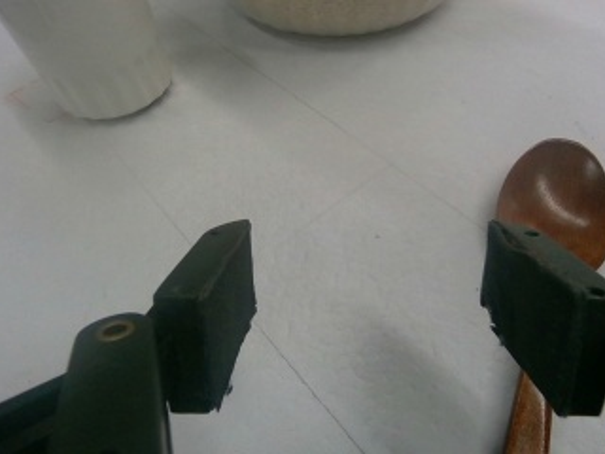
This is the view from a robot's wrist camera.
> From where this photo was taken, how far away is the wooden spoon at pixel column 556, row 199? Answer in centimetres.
14.8 cm
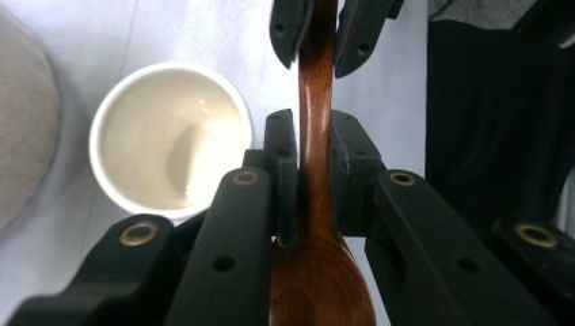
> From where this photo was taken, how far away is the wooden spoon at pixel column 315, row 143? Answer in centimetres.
8.2 cm
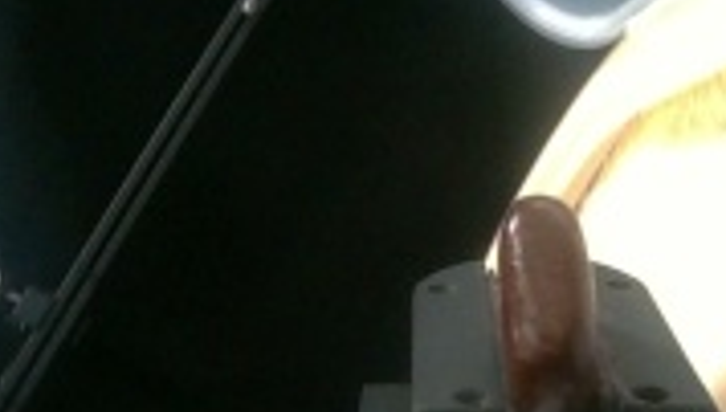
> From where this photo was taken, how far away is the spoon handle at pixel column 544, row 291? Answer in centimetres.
8.8 cm
